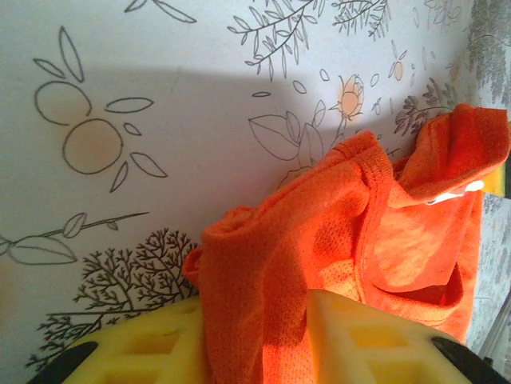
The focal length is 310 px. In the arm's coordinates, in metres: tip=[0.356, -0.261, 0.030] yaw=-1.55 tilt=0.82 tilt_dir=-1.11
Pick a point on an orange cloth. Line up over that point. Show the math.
Orange cloth: pixel (271, 272)
Where the gripper would land: (264, 306)
Offset right in the picture ≈ -0.005 m (as if seen from straight overhead; perspective puts the point's pixel right of the landing spot)
Offset up in the picture ≈ 0.014 m
Picture right, in the arm's axes = (cos(yaw), sin(yaw)) = (cos(-1.55), sin(-1.55)) = (0.021, -1.000)
Picture up, in the arm's axes = (-sin(yaw), cos(yaw)) = (1.000, 0.021)
Move = offset right × picture right + offset up × picture up = -0.005 × (0.021, -1.000) + 0.014 × (1.000, 0.021) = (0.014, 0.005) m
New position = tip + move = (0.356, -0.261) + (0.014, 0.005) = (0.370, -0.256) m
Distance to move = √(0.014² + 0.005²) = 0.015 m
Lined up already (within 0.02 m)? 0.015 < 0.02, so yes
